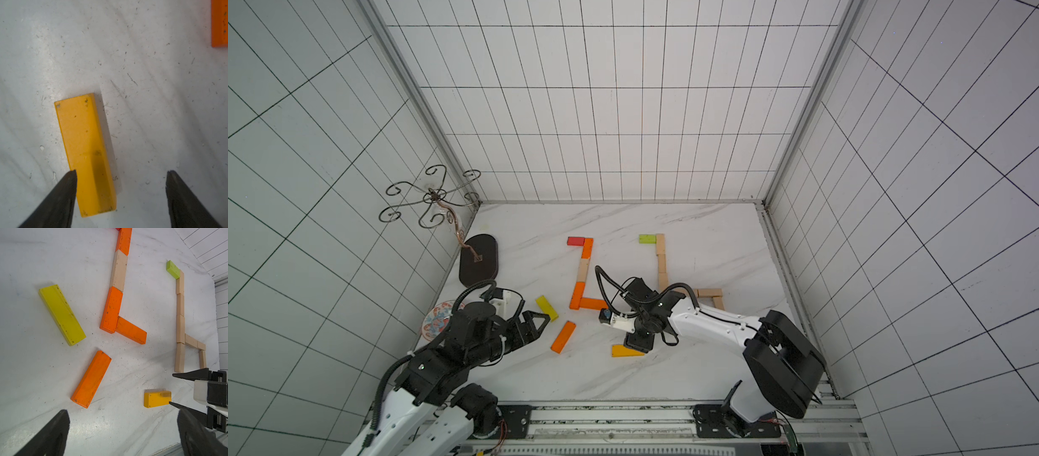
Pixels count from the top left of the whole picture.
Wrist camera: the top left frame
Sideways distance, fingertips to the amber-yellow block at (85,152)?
left: 2.8 centimeters
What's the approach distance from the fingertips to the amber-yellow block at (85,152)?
2.4 centimeters
